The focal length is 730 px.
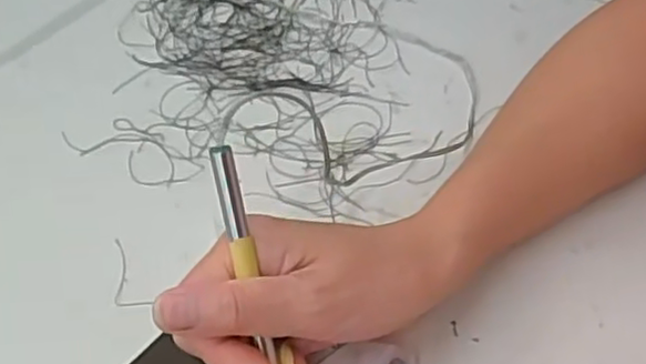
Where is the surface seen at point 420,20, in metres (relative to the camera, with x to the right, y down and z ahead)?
(0.066, -0.107, 0.510)

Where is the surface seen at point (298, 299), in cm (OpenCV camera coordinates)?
(-0.9, 4.6, 28.1)

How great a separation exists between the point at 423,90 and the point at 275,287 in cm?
22.2

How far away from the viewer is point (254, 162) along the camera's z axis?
0.428 meters

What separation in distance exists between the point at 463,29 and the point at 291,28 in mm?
114

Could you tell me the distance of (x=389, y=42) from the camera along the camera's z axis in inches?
19.40

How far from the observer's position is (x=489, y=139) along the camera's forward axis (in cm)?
37.3

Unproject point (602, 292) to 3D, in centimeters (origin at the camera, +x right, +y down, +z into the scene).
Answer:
(14.3, 5.6, 36.6)

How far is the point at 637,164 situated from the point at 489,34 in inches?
5.84

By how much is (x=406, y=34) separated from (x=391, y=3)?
3.3cm

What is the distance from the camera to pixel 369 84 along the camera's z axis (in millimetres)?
468

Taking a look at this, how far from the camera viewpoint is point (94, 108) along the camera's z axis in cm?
45.8

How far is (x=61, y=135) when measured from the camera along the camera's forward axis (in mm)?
445

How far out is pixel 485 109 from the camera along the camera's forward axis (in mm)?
449

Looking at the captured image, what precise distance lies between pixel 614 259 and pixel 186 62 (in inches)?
11.27

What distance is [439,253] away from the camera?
1.041 feet

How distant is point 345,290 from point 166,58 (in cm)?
25.7

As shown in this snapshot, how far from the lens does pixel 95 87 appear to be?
469mm
